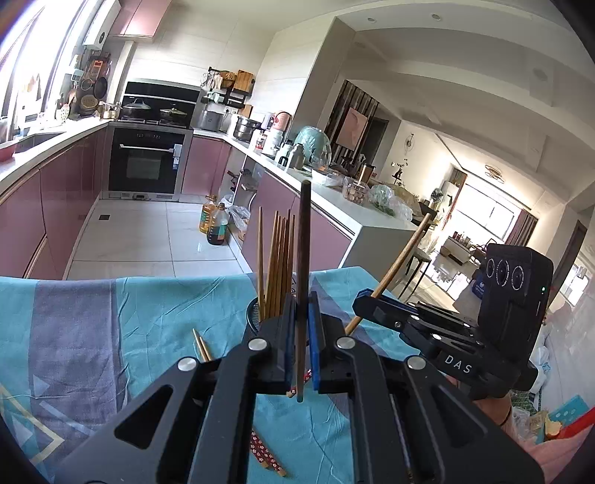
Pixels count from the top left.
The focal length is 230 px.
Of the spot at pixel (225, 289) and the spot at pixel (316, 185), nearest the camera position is the spot at pixel (225, 289).
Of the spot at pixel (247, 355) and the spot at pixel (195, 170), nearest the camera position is the spot at pixel (247, 355).
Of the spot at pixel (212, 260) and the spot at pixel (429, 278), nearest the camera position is the spot at pixel (212, 260).
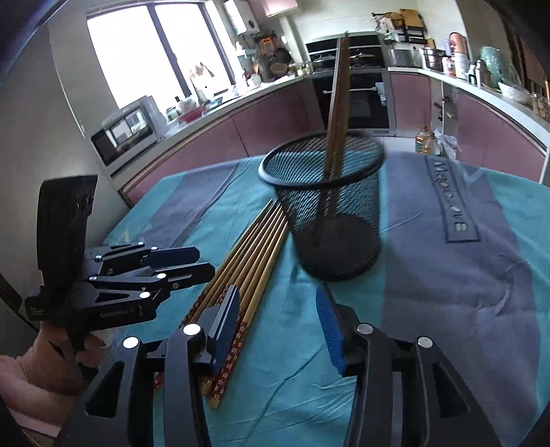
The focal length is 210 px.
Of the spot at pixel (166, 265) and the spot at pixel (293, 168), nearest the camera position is the spot at pixel (293, 168).
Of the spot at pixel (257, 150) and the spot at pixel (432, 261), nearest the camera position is the spot at pixel (432, 261).
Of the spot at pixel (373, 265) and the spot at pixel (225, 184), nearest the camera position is the spot at pixel (373, 265).
